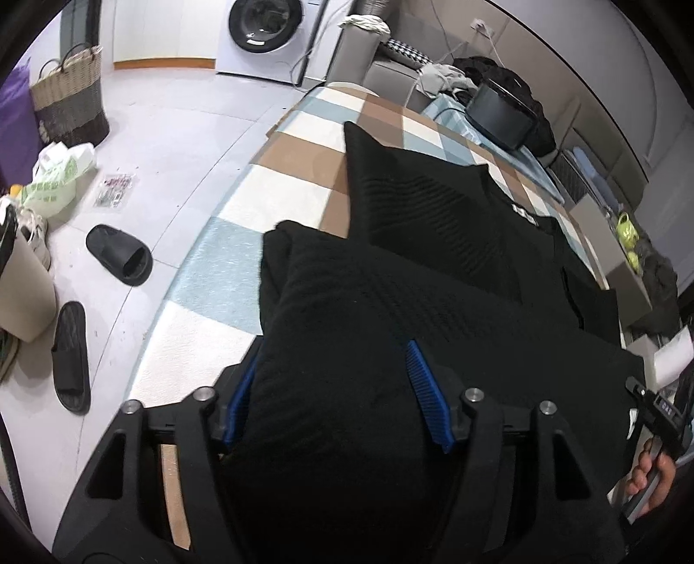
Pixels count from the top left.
Prompt: Pixel (342,215) and the checked table cover at (304,143): which of them is farther from the lens?
Response: The checked table cover at (304,143).

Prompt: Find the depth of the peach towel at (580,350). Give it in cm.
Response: I don't see a peach towel.

